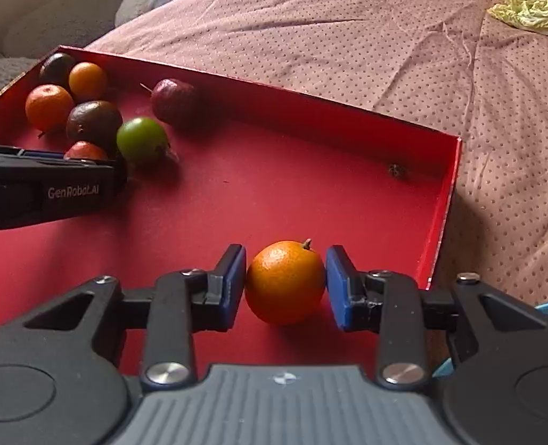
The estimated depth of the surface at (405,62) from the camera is 280 millimeters.
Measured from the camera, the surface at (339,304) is 108 millimeters away.
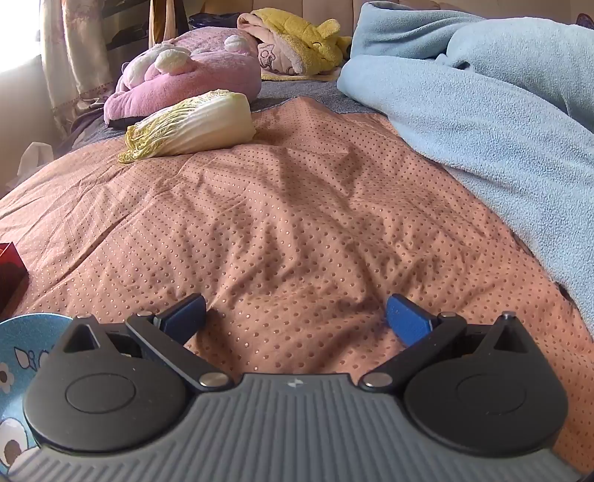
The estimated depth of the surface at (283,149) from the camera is 271 millimeters.
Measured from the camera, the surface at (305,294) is 139 millimeters away.
